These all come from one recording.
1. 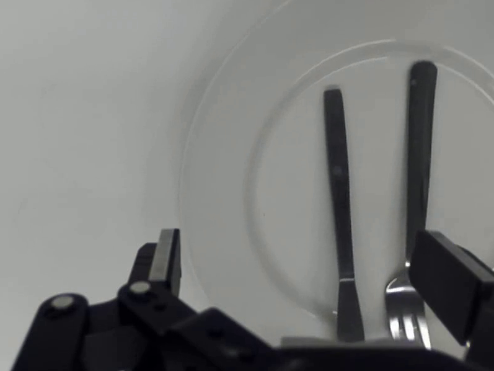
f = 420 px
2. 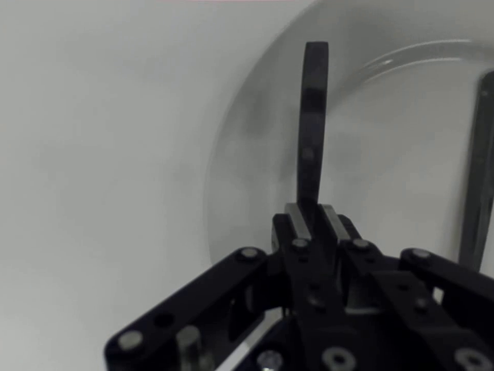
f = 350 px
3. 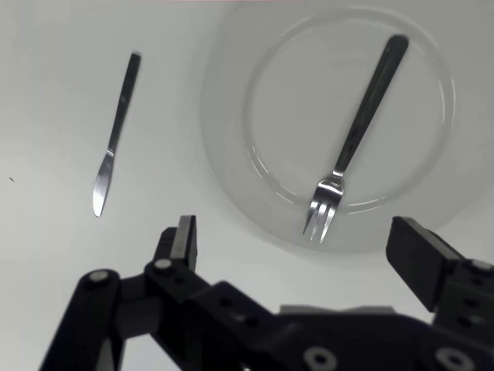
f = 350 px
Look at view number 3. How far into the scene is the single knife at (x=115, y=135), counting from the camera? 38.8 centimetres
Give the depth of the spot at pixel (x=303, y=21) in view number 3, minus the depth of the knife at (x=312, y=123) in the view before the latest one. 13.7 centimetres
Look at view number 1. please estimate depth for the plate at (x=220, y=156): 25.9 centimetres
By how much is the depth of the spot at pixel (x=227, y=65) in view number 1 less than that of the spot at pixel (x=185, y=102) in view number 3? 10.4 centimetres
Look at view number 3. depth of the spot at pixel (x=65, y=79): 37.7 centimetres
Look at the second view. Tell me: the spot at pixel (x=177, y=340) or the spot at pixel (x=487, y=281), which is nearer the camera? The spot at pixel (x=177, y=340)
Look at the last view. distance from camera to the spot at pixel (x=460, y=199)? 32.9 centimetres
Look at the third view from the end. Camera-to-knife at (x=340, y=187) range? 26.6 centimetres
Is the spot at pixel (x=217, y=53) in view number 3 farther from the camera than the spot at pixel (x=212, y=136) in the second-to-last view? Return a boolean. True
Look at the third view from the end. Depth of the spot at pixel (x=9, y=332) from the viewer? 27.2 centimetres
